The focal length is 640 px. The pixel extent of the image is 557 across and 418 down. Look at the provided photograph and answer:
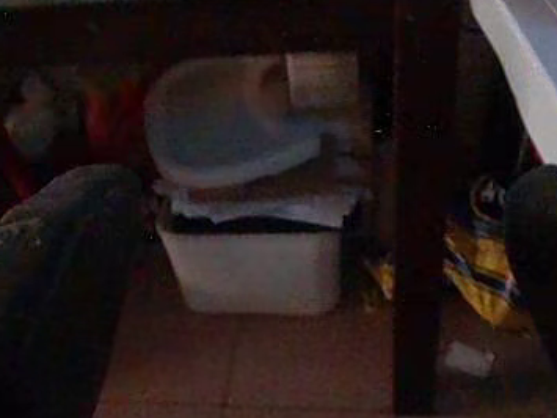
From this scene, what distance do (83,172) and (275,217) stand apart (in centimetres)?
89.1

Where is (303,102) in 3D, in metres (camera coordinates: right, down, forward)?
(0.045, -0.188, 1.120)

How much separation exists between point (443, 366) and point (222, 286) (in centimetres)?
37.5

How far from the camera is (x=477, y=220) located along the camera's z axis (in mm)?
972

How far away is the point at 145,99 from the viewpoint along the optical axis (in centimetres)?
117.3

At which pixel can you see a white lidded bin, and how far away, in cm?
(253, 271), 104.7 cm

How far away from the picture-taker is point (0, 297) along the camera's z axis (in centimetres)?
6.4

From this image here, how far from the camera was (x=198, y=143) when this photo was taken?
103.8 cm

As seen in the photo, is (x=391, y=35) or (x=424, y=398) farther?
(x=424, y=398)

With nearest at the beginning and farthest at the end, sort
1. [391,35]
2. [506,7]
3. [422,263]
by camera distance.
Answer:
[506,7]
[391,35]
[422,263]

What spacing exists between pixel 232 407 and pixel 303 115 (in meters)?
0.482

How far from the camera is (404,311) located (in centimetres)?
84.1

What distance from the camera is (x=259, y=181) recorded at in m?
1.010

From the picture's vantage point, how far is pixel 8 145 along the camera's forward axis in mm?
1021

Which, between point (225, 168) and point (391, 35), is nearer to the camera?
point (391, 35)

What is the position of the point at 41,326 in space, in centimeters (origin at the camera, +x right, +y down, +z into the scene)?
(-2.4, 1.2, 6.6)

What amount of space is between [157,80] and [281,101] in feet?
0.817

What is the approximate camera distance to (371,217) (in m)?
1.034
